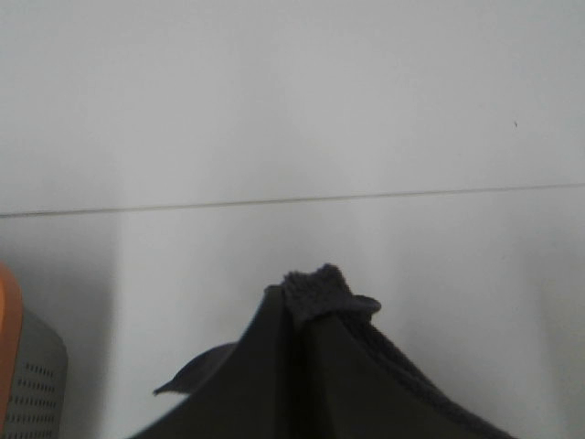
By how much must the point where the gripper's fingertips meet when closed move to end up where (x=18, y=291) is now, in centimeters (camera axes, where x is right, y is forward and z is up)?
(-17.2, 16.7, -2.6)

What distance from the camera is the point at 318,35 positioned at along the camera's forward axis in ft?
2.12

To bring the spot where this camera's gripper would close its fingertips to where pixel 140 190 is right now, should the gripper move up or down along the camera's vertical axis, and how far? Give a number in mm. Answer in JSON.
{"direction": "up", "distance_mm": 42}

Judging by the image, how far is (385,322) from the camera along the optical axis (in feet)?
1.58

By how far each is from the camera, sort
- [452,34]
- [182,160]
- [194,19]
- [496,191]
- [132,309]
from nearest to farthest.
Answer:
[132,309], [182,160], [496,191], [194,19], [452,34]

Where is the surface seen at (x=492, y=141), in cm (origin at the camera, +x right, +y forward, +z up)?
(27.1, 61.2, 7.9)

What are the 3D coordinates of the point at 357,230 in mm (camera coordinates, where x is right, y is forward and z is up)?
(78, 524, -36)

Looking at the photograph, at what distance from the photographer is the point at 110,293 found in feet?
1.49

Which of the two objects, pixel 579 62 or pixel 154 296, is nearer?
pixel 154 296

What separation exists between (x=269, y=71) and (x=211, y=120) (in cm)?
11.1

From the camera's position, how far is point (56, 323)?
435 mm

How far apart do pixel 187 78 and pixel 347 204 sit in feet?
0.85

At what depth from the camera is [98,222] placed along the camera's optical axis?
482 mm

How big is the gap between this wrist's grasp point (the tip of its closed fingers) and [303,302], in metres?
0.02

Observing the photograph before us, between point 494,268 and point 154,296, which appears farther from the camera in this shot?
point 494,268

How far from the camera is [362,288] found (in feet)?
1.62

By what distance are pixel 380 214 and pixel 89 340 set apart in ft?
1.11

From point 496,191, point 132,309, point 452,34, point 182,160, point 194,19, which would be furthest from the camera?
point 452,34

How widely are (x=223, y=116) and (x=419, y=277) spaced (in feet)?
0.99

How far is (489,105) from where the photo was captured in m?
0.64

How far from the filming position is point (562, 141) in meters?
0.63

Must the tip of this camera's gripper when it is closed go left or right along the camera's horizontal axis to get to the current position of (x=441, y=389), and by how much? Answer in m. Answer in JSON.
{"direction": "right", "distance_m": 0.153}

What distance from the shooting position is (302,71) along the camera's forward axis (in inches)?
24.15

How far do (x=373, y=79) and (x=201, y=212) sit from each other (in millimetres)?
307

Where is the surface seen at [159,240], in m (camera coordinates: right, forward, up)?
(-0.141, 0.484, -0.044)

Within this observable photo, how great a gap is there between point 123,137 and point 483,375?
47.4 cm

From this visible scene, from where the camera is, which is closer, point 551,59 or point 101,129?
point 101,129
